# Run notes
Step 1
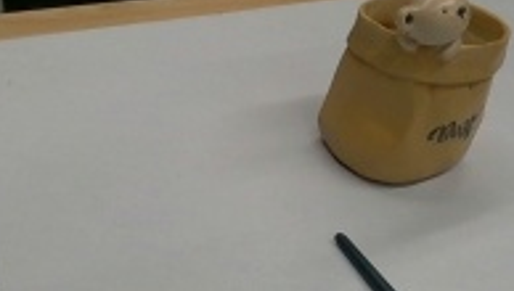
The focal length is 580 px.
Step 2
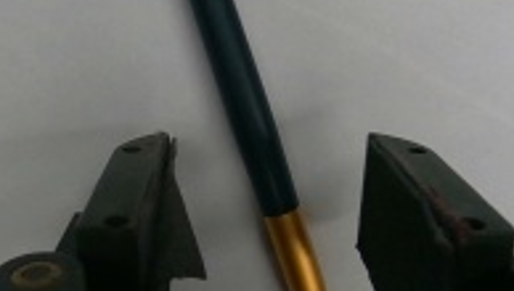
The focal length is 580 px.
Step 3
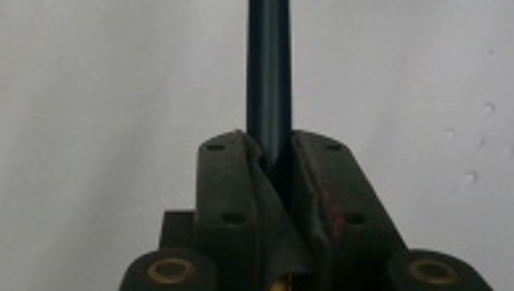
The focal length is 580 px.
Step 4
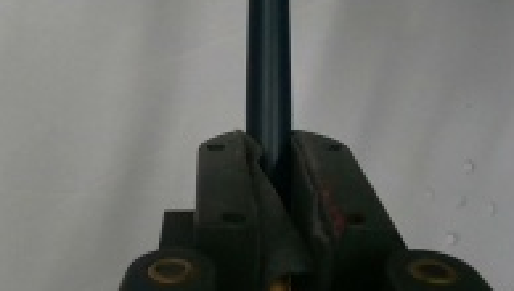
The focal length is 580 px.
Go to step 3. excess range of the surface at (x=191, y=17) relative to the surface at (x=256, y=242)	105 millimetres
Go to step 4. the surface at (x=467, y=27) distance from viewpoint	176 millimetres
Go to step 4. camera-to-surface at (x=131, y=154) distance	171 millimetres
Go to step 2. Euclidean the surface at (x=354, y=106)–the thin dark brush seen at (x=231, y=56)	27 millimetres
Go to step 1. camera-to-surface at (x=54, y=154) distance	289 millimetres
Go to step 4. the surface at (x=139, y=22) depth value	170 millimetres
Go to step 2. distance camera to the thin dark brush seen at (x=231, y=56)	105 millimetres
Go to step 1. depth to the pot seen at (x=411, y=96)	277 millimetres
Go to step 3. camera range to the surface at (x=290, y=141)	114 millimetres
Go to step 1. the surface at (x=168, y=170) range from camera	290 millimetres
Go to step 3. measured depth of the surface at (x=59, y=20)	180 millimetres
